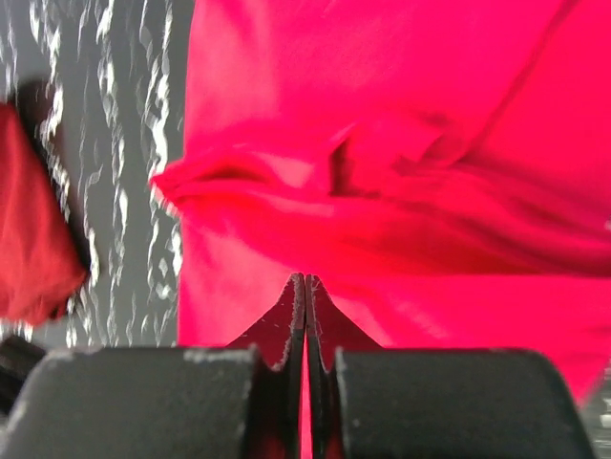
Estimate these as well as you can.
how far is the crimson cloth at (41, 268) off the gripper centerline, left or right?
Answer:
10.3 in to the left
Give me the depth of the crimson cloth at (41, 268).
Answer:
~14.3 in
